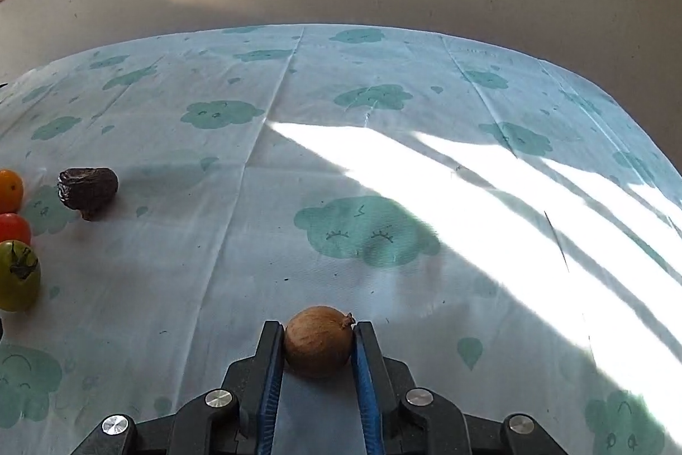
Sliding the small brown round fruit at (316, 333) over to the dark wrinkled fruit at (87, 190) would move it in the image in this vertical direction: up.
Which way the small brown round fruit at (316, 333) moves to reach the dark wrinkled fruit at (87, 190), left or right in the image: left.
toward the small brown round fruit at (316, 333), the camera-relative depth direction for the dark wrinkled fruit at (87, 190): closer
